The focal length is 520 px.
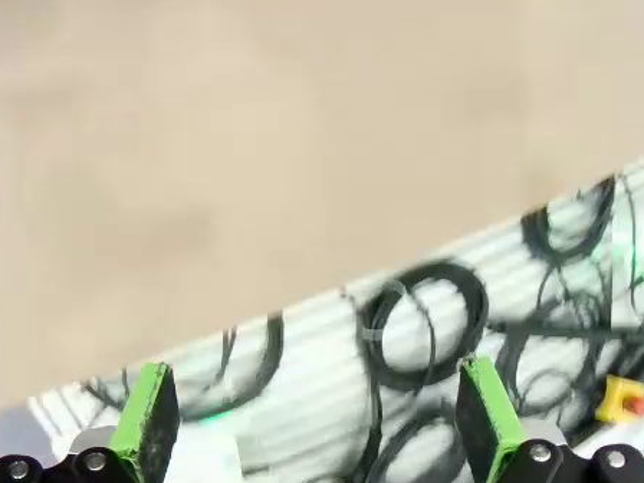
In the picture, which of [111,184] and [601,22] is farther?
[601,22]

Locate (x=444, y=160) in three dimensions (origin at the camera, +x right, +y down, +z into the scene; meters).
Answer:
(0.103, -0.067, 0.421)

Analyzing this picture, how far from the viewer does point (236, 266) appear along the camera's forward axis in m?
0.392

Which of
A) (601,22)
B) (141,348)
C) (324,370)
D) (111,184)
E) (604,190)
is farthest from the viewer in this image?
(604,190)

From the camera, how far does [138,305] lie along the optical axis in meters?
0.377

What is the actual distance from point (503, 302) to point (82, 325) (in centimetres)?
54.0

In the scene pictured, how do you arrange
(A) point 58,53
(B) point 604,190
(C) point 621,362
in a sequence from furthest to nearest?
1. (C) point 621,362
2. (B) point 604,190
3. (A) point 58,53

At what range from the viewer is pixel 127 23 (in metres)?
0.314

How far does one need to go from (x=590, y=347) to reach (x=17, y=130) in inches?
33.17

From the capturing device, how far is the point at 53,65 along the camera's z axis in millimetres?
306

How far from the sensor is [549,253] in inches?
26.33

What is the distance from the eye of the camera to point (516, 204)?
18.09 inches

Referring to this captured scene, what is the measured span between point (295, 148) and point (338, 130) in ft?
0.119

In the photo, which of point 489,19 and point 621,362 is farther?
point 621,362

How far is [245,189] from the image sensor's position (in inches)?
14.80

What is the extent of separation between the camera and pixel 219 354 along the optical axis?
568 millimetres

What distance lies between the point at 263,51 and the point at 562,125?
29.0 centimetres

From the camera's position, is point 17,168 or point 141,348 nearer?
point 17,168

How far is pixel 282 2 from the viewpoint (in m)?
0.342

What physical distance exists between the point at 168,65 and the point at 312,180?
0.136 meters

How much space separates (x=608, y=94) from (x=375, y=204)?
0.282 metres

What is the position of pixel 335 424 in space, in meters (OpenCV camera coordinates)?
(0.019, 0.241, 0.656)

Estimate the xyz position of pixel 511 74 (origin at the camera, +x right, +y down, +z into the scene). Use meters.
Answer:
(0.166, -0.145, 0.417)
